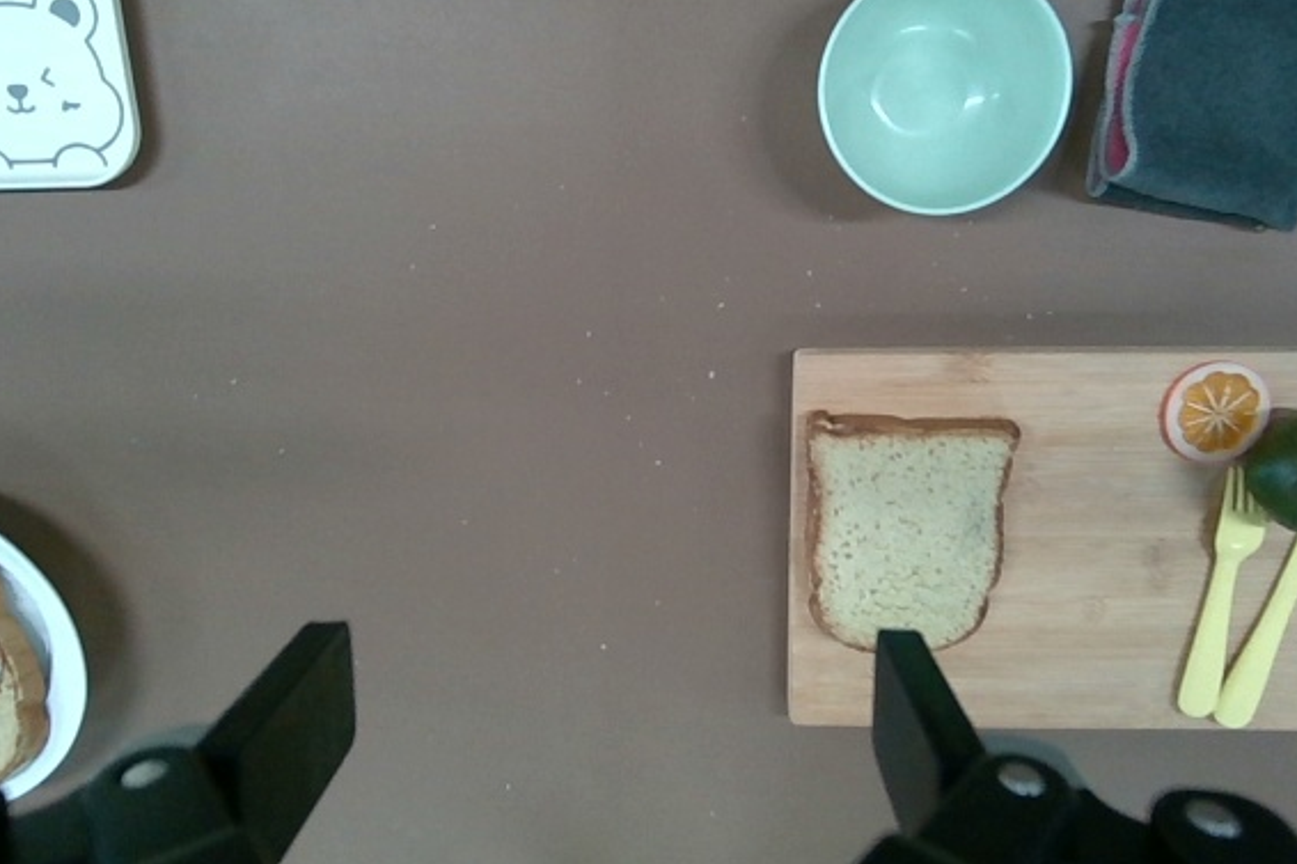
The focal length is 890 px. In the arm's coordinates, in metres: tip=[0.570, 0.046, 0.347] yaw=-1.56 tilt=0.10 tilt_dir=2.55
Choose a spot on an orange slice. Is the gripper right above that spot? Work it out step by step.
Orange slice: at (1215, 404)
Spot straight below the gripper: (688, 311)
Error right in the picture ≈ 0.289 m
Error up in the picture ≈ -0.050 m
Picture right, in the arm's axes = (cos(yaw), sin(yaw)) = (cos(-1.56), sin(-1.56)) = (0.011, -1.000)
Picture up, in the arm's axes = (-sin(yaw), cos(yaw)) = (1.000, 0.011)
Move = error right * picture right + error up * picture up = 0.289 * (0.011, -1.000) + (-0.050) * (1.000, 0.011) = (-0.047, -0.290) m
New position = tip + move = (0.570, 0.046) + (-0.047, -0.290) = (0.523, -0.244) m
Distance to move = sqrt((-0.047)^2 + (-0.290)^2) = 0.294 m
Lined up (within 0.02 m)? 0.294 >= 0.02, so no
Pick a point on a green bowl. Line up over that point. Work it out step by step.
Green bowl: at (945, 60)
Spot straight below the gripper: (688, 311)
Error right in the picture ≈ 0.133 m
Error up in the picture ≈ 0.133 m
Picture right, in the arm's axes = (cos(yaw), sin(yaw)) = (cos(-1.56), sin(-1.56)) = (0.011, -1.000)
Picture up, in the arm's axes = (-sin(yaw), cos(yaw)) = (1.000, 0.011)
Move = error right * picture right + error up * picture up = 0.133 * (0.011, -1.000) + 0.133 * (1.000, 0.011) = (0.134, -0.132) m
New position = tip + move = (0.570, 0.046) + (0.134, -0.132) = (0.704, -0.086) m
Distance to move = sqrt(0.134^2 + (-0.132)^2) = 0.188 m
Already lined up (within 0.02 m)? 0.188 >= 0.02, so no
